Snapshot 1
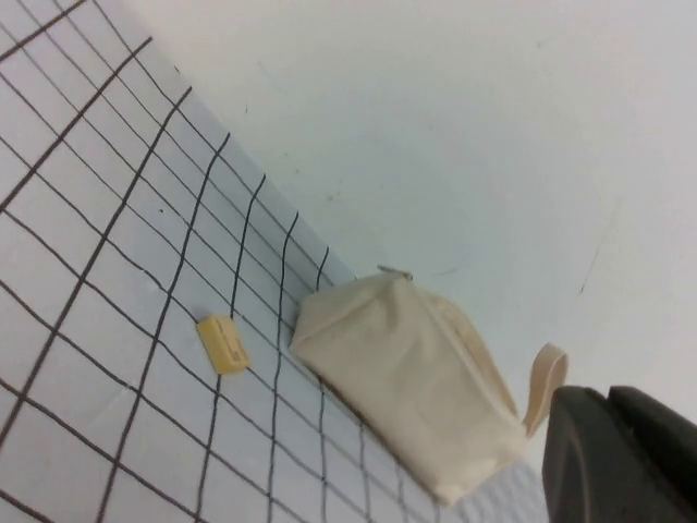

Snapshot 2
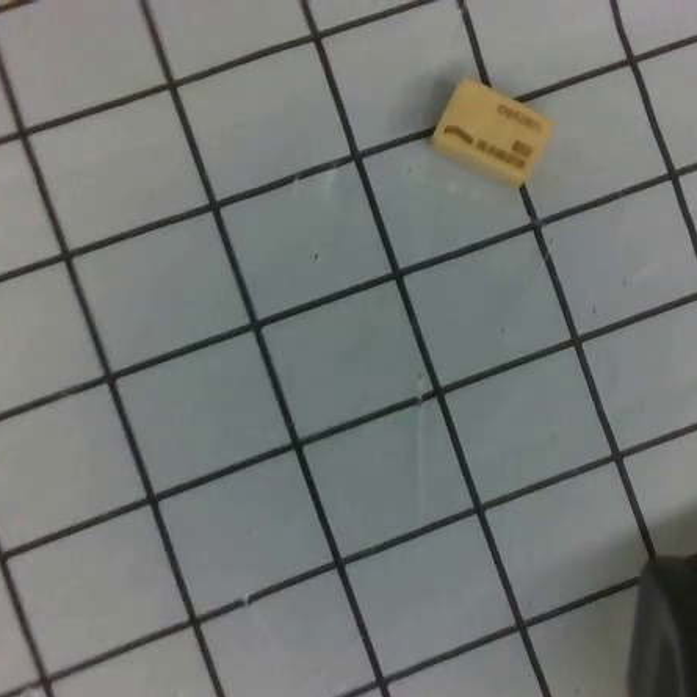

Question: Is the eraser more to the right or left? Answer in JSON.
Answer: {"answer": "right"}

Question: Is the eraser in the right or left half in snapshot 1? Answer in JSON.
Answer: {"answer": "left"}

